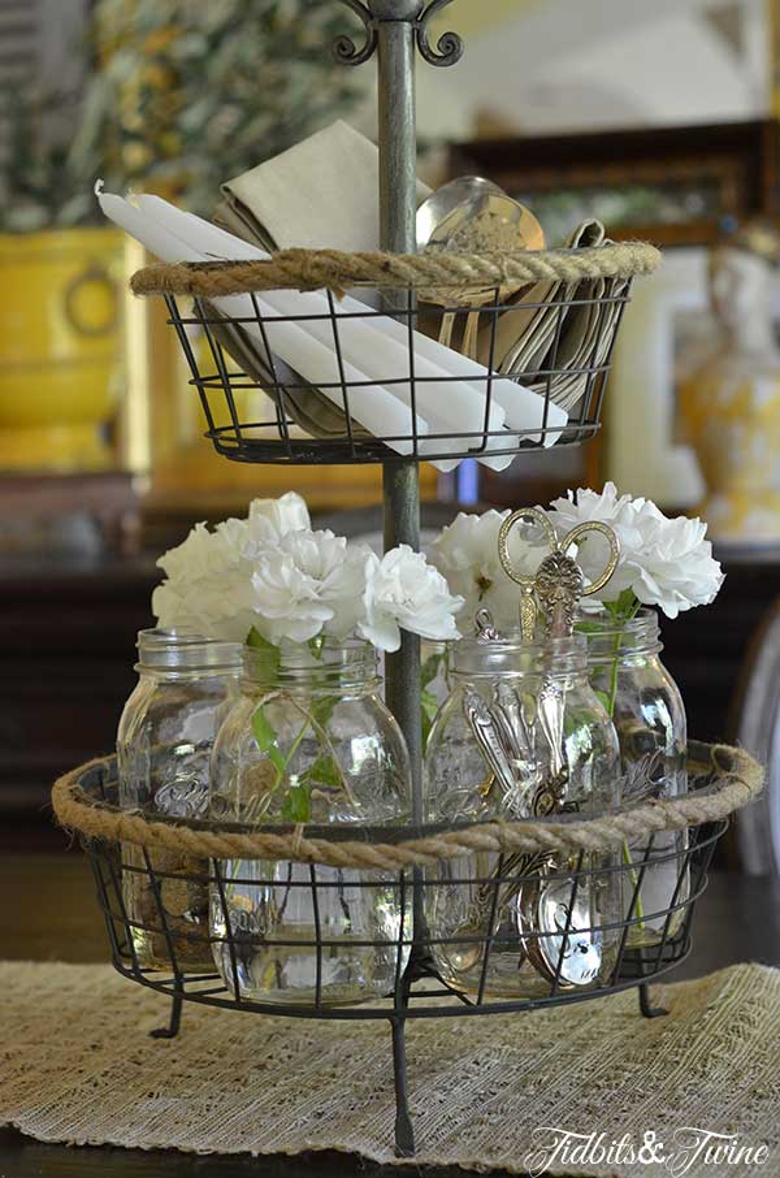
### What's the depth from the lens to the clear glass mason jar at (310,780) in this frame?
About 1182 millimetres

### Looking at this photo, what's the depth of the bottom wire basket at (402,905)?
About 1134 millimetres

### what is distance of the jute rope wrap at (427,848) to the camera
About 1100 millimetres

